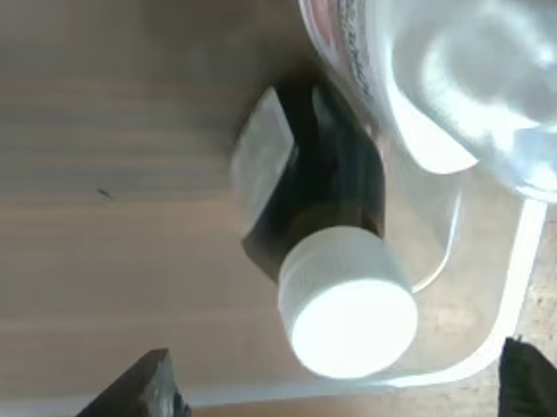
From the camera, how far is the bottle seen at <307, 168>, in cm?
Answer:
Maybe 17.4cm.
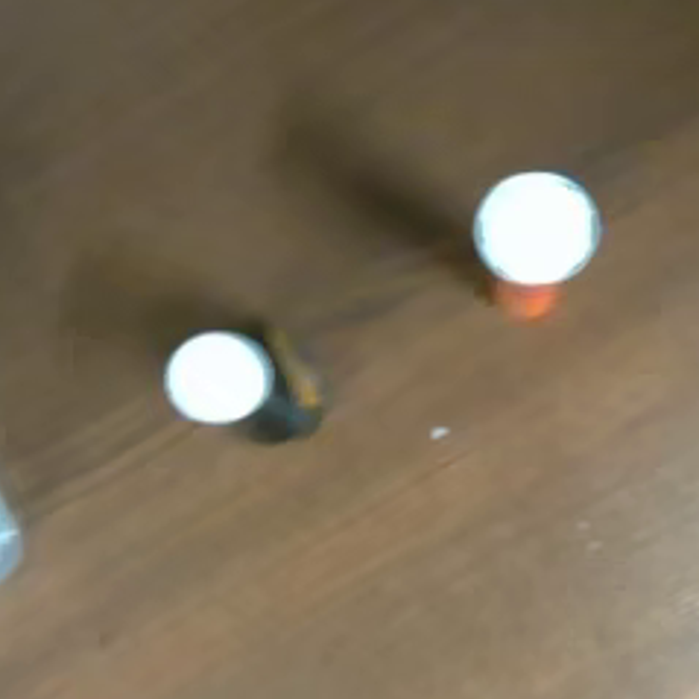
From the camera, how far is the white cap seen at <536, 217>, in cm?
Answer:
Maybe 29.4cm.
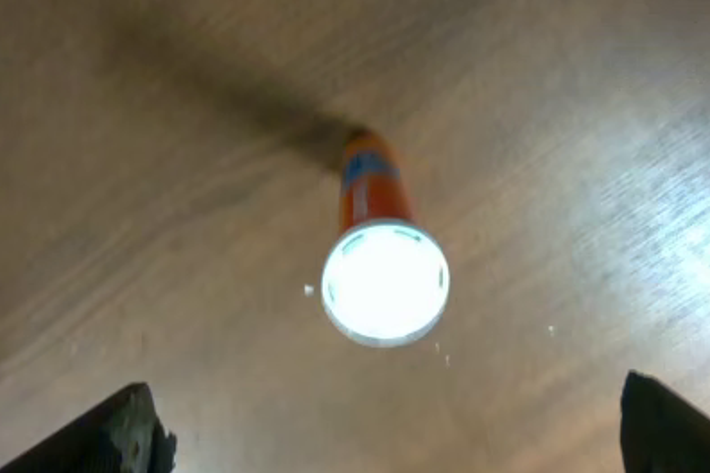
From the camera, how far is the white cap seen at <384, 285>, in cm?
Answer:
Maybe 15.6cm.
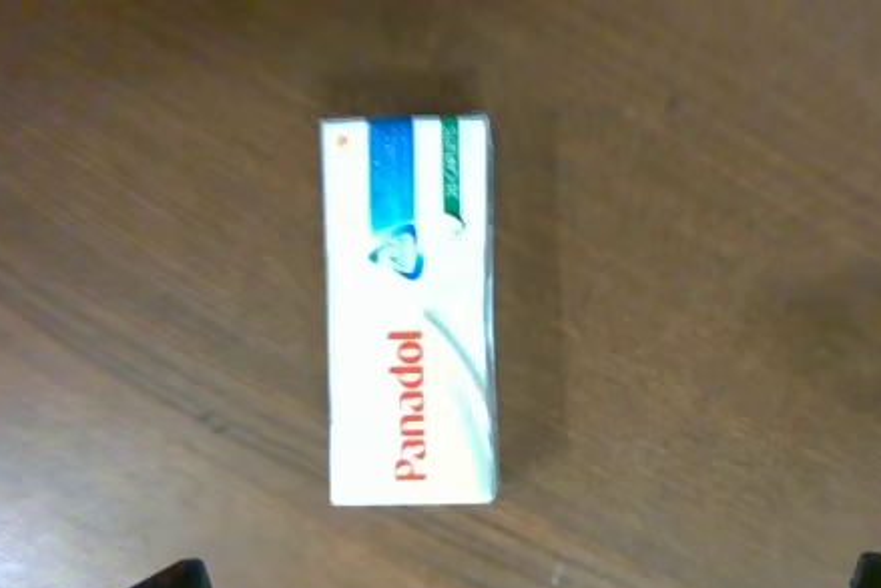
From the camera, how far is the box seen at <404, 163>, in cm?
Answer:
Maybe 19.9cm.
